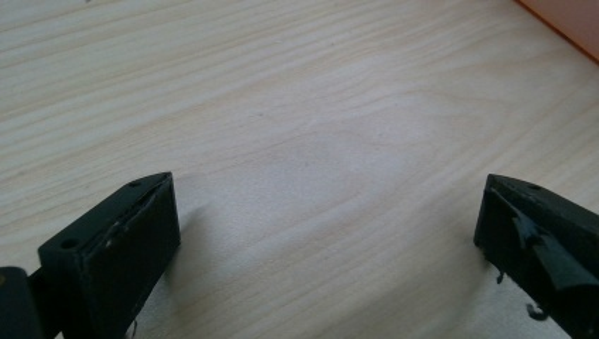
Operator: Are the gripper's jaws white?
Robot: No, the gripper's jaws are black.
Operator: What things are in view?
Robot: Two black gripper jaws, a pale wood-grain surface and part of an orange object in the top right corner are in view.
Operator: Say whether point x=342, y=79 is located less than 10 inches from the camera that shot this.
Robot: Yes
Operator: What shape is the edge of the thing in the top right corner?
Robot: A straight line
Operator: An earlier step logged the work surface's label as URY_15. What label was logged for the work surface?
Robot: The label logged for the work surface was URY_15.
